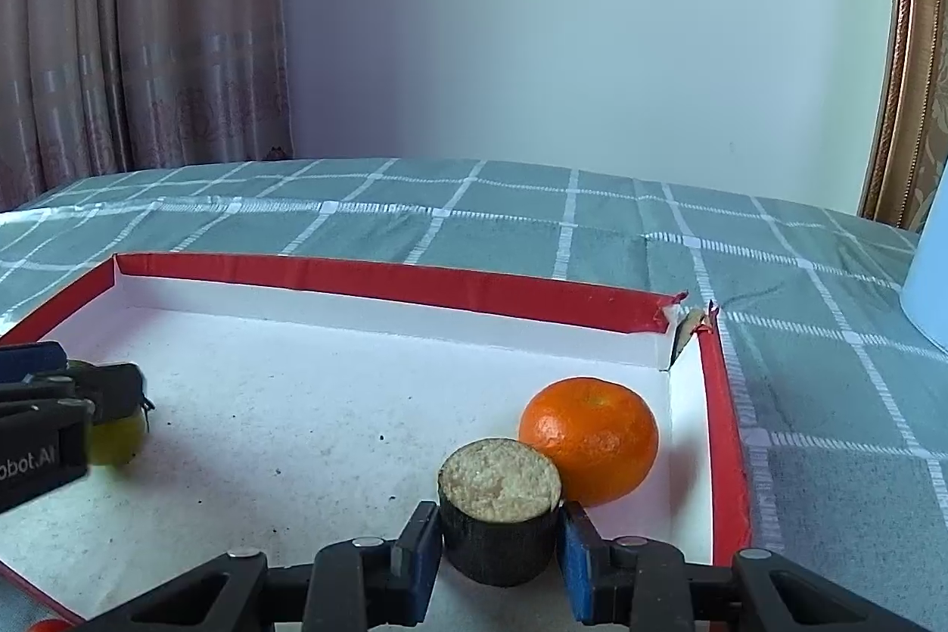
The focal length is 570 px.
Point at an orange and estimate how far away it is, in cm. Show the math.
Location: (599, 434)
Edge pixels: (553, 384), (634, 488)
Span in the image = √((634 − 553)² + (488 − 384)²) = 132 px
Physical span ≈ 4.2 cm
Distance = focal length × physical span ÷ span in the image = 570 × 4.2 ÷ 132 = 18.1 cm
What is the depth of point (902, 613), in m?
0.14
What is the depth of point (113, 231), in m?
0.40
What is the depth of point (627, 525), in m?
0.18
